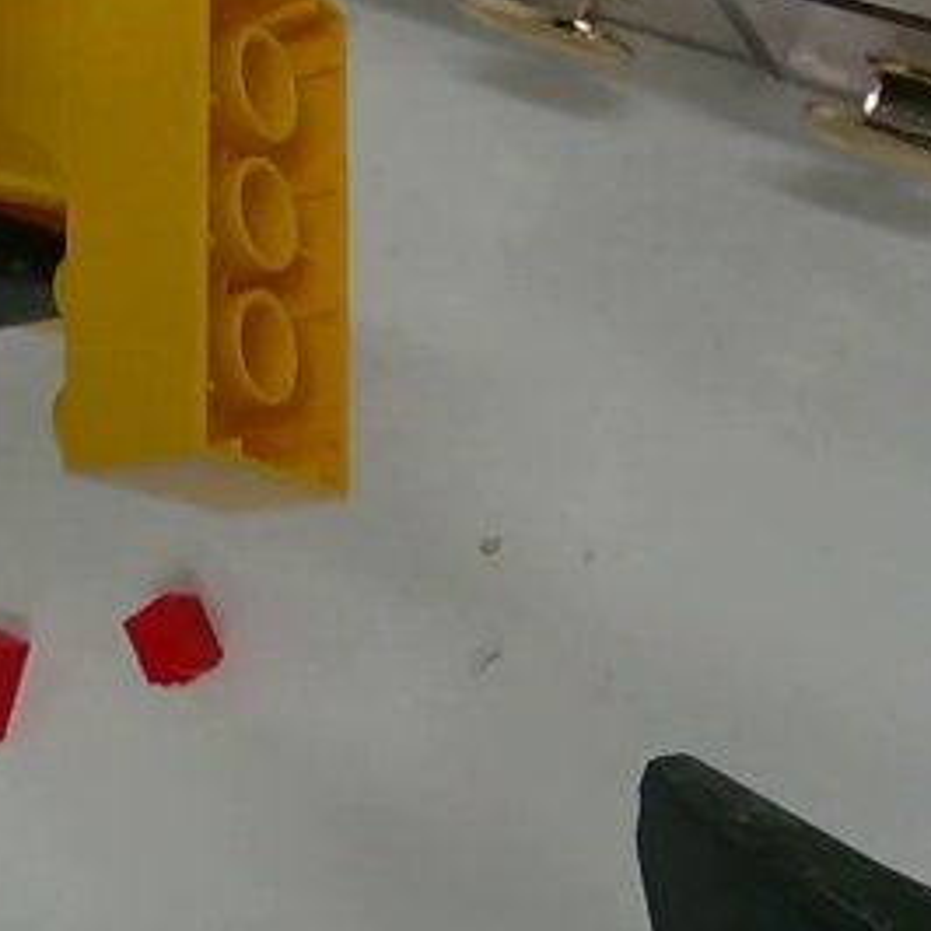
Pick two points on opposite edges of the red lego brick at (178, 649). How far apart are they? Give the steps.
Actual size ≈ 2.3 cm
Edges: (157, 601), (192, 681)
Apparent size = √((192 − 157)² + (681 − 601)²) = 87 px
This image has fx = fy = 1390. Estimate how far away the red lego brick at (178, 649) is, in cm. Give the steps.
Distance from the camera = focal length × actual size ÷ apparent size = 1390 × 2.3 ÷ 87 = 36.7 cm
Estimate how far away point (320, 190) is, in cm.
16.7
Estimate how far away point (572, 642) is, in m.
0.326
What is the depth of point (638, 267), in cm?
31.6
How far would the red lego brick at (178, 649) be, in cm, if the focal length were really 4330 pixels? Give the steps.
Distance from the camera = focal length × actual size ÷ apparent size = 4330 × 2.3 ÷ 87 = 114.5 cm
